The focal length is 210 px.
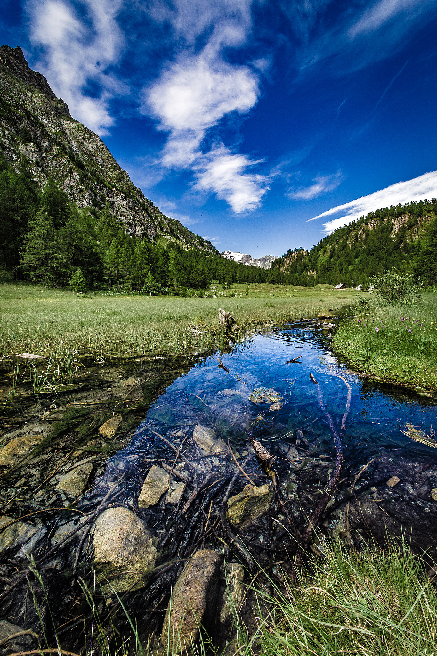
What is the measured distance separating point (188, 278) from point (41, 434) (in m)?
69.0

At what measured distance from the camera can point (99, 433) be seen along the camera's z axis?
3.43m

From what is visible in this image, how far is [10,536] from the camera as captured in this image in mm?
1917

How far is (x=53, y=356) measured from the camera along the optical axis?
735 cm

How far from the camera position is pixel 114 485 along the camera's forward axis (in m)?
2.48

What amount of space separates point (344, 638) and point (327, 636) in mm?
79

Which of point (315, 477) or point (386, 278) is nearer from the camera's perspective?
point (315, 477)

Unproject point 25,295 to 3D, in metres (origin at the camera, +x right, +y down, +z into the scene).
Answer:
(-24.18, -4.08, 26.97)

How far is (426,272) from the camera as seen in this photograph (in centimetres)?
3175

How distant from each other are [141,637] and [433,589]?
1.78 metres

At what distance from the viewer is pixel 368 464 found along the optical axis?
2.85 metres

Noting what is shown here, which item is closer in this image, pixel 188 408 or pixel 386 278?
pixel 188 408

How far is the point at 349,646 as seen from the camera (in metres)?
0.98

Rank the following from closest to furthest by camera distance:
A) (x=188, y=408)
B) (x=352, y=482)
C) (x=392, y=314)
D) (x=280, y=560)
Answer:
(x=280, y=560), (x=352, y=482), (x=188, y=408), (x=392, y=314)

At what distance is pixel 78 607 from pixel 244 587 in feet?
3.83

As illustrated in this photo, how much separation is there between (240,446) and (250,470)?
1.49 feet

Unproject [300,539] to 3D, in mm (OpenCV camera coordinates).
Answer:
(759, 1965, 1997)

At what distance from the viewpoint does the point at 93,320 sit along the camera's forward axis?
39.7 ft

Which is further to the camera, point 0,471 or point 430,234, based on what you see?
point 430,234

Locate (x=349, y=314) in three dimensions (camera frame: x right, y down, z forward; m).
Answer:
(13.68, -1.45, 22.41)

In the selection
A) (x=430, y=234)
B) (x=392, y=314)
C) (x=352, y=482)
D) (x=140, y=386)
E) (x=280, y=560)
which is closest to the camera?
(x=280, y=560)

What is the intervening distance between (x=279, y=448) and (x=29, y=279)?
51551 mm

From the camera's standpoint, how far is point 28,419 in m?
3.74
